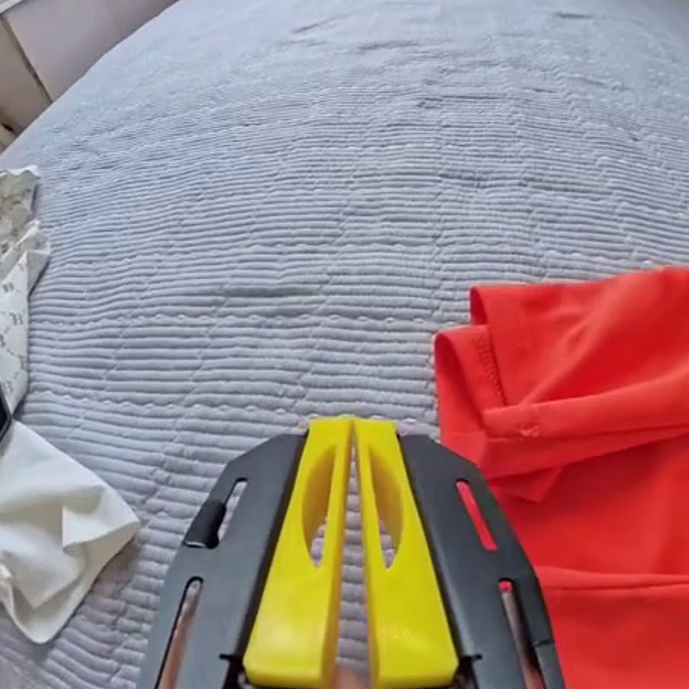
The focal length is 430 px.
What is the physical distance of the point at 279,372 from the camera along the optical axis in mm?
249

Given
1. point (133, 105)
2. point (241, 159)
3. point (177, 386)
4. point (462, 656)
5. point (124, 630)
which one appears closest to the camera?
point (462, 656)

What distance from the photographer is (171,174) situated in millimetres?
419

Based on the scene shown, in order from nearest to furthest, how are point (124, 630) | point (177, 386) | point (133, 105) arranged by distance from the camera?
point (124, 630), point (177, 386), point (133, 105)

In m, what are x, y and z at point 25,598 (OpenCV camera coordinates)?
(-0.193, 0.141, 0.182)

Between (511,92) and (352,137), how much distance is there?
195 millimetres

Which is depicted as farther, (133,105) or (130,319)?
(133,105)

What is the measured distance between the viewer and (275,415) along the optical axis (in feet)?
0.764

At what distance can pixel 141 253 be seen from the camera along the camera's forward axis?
0.347 metres

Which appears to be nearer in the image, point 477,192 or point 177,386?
point 177,386

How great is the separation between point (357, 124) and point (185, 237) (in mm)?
204

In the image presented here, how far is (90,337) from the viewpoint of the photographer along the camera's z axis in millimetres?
299

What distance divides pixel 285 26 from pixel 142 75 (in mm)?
267

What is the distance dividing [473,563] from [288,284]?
0.240 m

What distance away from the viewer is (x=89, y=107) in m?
0.620

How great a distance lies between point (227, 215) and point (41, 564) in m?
0.291

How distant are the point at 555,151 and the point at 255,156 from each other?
0.282 metres

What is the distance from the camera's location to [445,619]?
0.203ft

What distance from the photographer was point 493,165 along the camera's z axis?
1.119 ft

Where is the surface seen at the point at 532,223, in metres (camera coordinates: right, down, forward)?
(0.136, -0.092, 0.293)

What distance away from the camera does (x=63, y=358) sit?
29.2 cm

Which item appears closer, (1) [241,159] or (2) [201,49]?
(1) [241,159]

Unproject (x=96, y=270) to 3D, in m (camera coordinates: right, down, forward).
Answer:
(-0.221, -0.072, 0.350)
